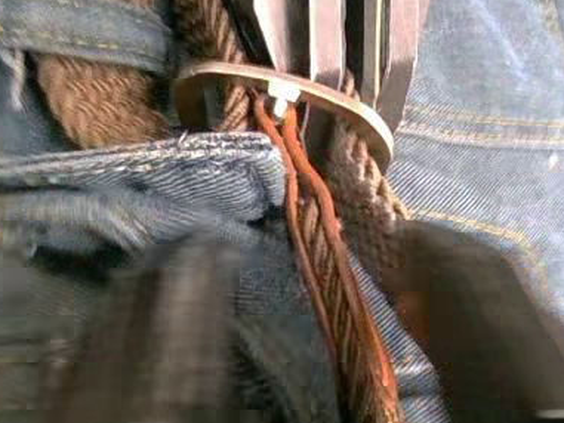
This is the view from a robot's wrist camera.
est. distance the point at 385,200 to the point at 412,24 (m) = 0.038
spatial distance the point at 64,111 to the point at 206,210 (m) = 0.036
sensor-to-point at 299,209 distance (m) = 0.102
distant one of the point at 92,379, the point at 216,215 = point at 216,215
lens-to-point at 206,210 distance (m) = 0.097
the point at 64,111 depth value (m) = 0.109
